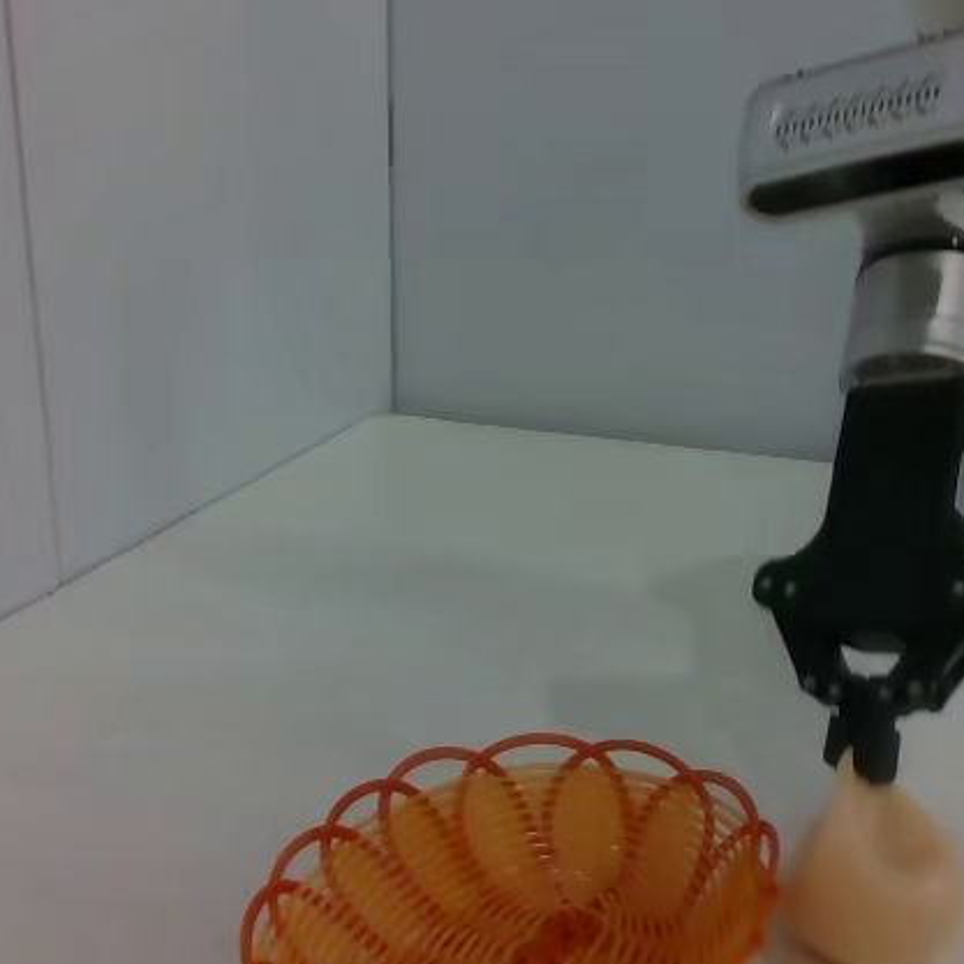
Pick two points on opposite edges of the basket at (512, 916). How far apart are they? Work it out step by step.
Physical size: about 14.1 cm
Edge pixels: (253, 902), (773, 902)
Apparent size = 773 - 253 = 520 px
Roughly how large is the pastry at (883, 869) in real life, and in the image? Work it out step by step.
Physical size: about 5.8 cm
Edge pixels: (823, 961), (924, 809)
Apparent size = sqrt((924 - 823)^2 + (961 - 809)^2) = 182 px
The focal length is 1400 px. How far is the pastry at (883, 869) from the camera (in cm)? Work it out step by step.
Distance = focal length * physical size / apparent size = 1400 * 5.8 / 182 = 44.6 cm
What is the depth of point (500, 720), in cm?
59.3
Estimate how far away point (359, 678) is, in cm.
62.4
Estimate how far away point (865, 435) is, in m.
0.474
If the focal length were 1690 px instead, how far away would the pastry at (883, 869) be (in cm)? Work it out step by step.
Distance = focal length * physical size / apparent size = 1690 * 5.8 / 182 = 53.9 cm
